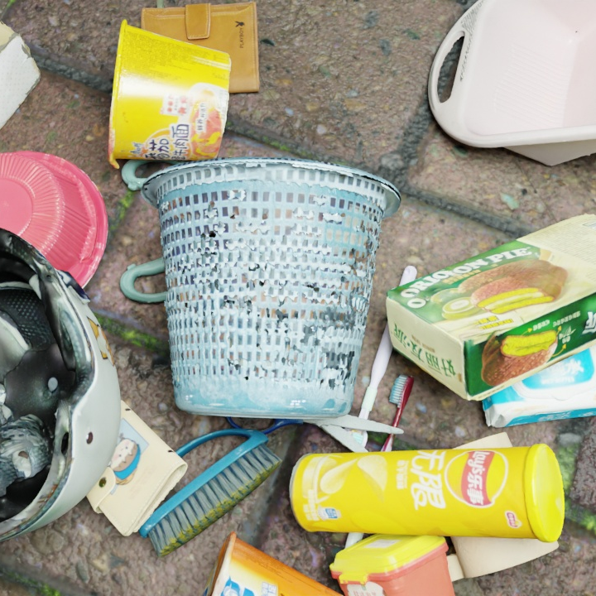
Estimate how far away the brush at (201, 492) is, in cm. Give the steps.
Edge pixels: (140, 534), (261, 431)
Actual span across the view ≈ 14.5 cm
Span in the image = sqrt((261 - 140)^2 + (534 - 431)^2) = 159 px
Focal length ≈ 760 px
Distance from the camera = focal length * actual span / span in the image = 760 * 14.5 / 159 = 69.3 cm
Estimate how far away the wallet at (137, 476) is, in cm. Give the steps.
Edge pixels: (156, 433), (92, 509)
Actual span across the view ≈ 9.1 cm
Span in the image = sqrt((156 - 92)^2 + (509 - 433)^2) = 99 px
Distance from the camera = focal length * actual span / span in the image = 760 * 9.1 / 99 = 69.9 cm
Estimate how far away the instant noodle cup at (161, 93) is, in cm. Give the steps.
Edge pixels: (123, 20), (123, 159)
Actual span across the view ≈ 14.0 cm
Span in the image = 159 - 20 = 139 px
Distance from the camera = focal length * actual span / span in the image = 760 * 14.0 / 139 = 76.5 cm
